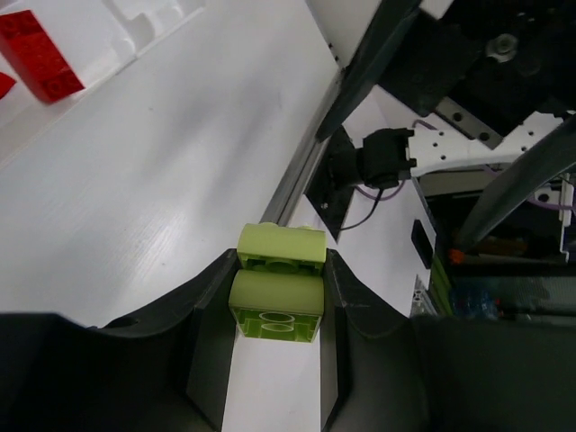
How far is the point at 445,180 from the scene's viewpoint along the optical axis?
366.7 centimetres

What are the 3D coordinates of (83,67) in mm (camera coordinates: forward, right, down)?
(311, -182, -135)

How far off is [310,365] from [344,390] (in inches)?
19.78

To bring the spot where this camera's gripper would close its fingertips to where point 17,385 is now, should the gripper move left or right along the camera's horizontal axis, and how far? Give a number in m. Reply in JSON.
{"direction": "left", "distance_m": 0.019}

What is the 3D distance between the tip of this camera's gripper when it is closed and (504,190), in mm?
113

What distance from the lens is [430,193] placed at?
371.6 centimetres

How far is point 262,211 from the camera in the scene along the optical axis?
0.49m

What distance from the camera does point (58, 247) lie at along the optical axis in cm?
28.5

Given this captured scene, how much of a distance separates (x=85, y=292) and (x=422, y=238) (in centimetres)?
88.6

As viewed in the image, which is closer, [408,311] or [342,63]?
[342,63]

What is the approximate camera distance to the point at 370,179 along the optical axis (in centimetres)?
55.9

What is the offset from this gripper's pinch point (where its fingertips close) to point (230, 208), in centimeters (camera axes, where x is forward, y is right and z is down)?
(29.2, -6.5, -3.0)

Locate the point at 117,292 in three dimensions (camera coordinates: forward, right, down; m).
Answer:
(0.319, -0.155, 0.066)

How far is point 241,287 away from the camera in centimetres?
12.1

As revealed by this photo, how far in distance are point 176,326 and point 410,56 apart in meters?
0.20

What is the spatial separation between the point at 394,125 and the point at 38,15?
734mm

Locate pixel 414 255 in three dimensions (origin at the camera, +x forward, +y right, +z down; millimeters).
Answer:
(945, 339, 96)

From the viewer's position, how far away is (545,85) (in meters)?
0.18

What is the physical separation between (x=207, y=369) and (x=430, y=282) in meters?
1.06

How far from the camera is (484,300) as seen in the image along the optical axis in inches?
167.93

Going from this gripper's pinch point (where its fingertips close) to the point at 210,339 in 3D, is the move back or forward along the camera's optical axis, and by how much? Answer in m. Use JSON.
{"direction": "back", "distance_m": 0.057}

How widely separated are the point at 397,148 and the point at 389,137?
0.02m

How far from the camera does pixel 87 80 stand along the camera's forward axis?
31.3 cm

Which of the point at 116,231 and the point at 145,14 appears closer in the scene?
the point at 116,231

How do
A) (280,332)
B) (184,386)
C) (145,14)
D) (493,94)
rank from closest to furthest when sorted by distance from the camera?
(184,386) → (280,332) → (493,94) → (145,14)

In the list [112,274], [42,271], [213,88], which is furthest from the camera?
[213,88]

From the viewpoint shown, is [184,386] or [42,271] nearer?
[184,386]
